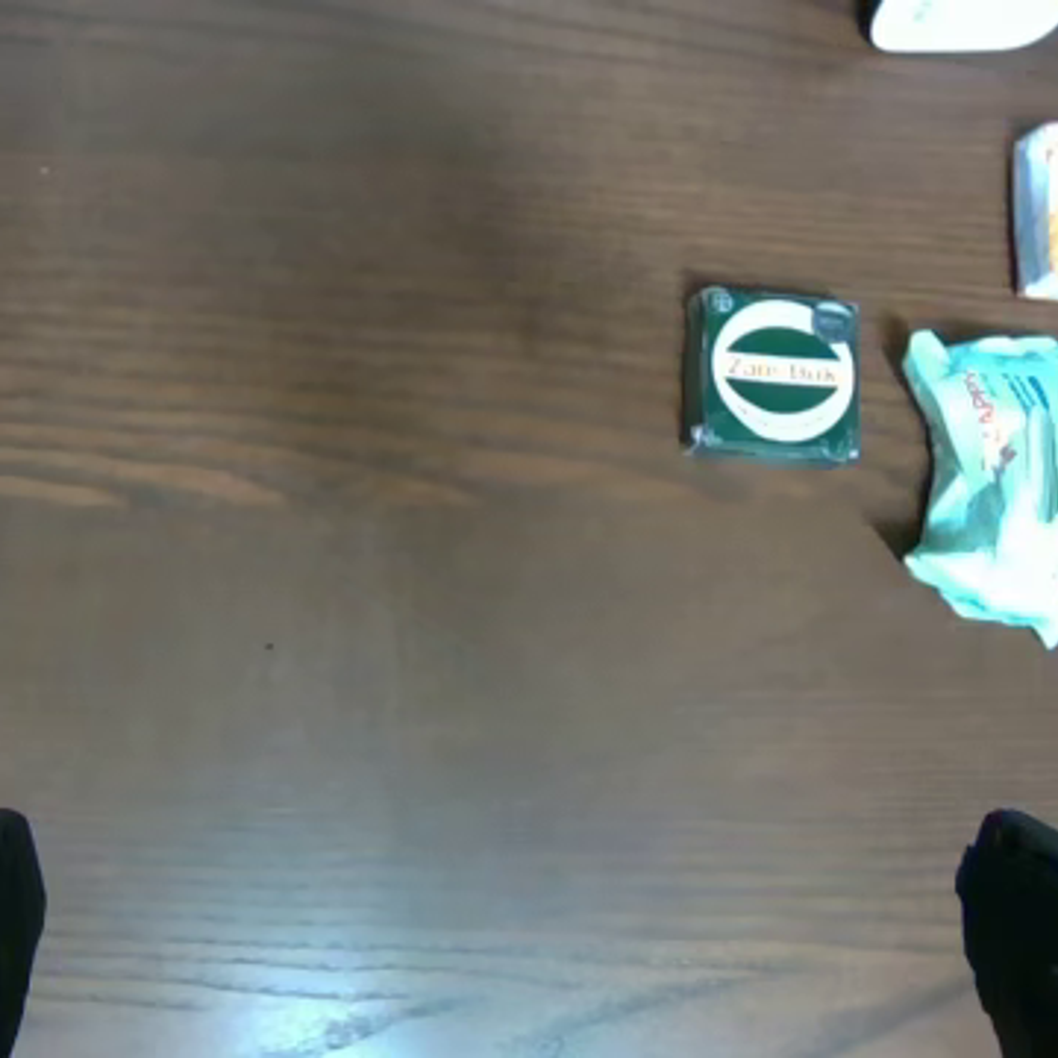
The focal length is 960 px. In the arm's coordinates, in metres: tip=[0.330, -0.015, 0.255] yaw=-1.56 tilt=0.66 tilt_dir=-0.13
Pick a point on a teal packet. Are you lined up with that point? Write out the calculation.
Teal packet: pixel (991, 386)
Where the gripper would land, going straight down: (408, 759)
Offset right in the image ≈ 0.221 m
Offset up in the image ≈ 0.145 m
Image right, in the arm's axes = (cos(yaw), sin(yaw)) = (cos(-1.56), sin(-1.56)) = (0.011, -1.000)
Image up, in the arm's axes = (-sin(yaw), cos(yaw)) = (1.000, 0.011)
Move = offset right × image right + offset up × image up = 0.221 × (0.011, -1.000) + 0.145 × (1.000, 0.011) = (0.147, -0.219) m
Goal = tip + move = (0.330, -0.015) + (0.147, -0.219) = (0.477, -0.234) m
Distance to move = √(0.147² + (-0.219)²) = 0.264 m
Lined up (within 0.02 m)? 0.264 ≥ 0.02, so no
